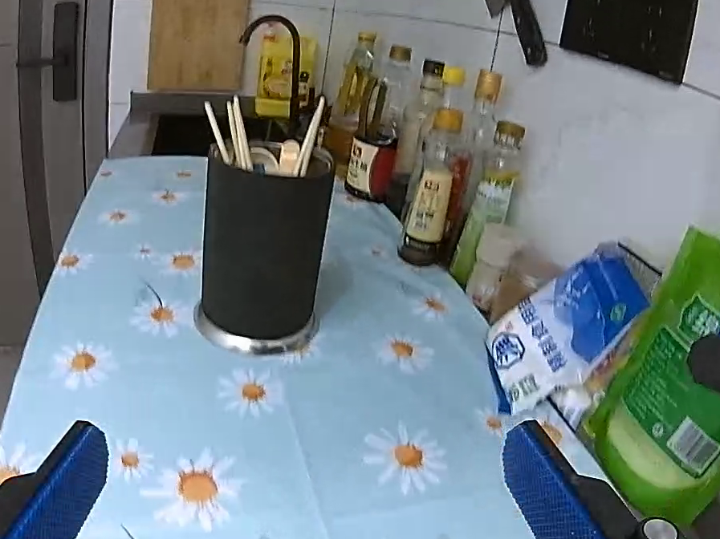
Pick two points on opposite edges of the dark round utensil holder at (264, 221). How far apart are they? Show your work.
Physical size ≈ 10.1 cm
Opposite edges: (203, 244), (322, 252)
Apparent size = √((322 − 203)² + (252 − 244)²) = 119 px
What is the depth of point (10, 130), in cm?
119.1
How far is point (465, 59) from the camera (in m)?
0.653
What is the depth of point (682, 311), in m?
0.303
